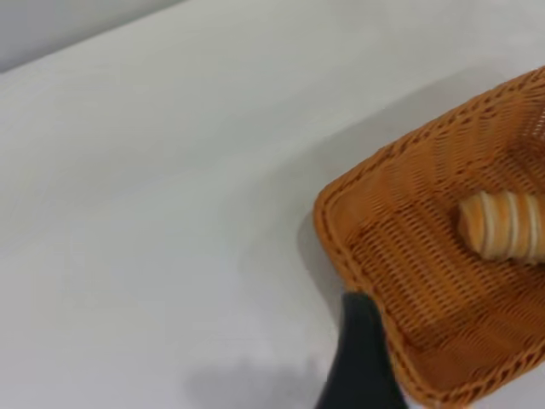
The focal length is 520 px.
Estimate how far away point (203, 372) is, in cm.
47.8
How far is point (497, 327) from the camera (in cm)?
46.2
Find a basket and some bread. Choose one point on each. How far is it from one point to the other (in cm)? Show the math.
Basket: at (462, 314), depth ≈ 48.7 cm
Bread: at (502, 225), depth ≈ 46.7 cm
Offset in the image plane ≈ 8.8 cm
Depth offset = 48.7 − 46.7 = 2.0 cm
Total distance = √(offset in the image plane² + depth offset²) = √(8.8² + 2.0²) = 9.0 cm
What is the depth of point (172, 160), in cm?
54.3
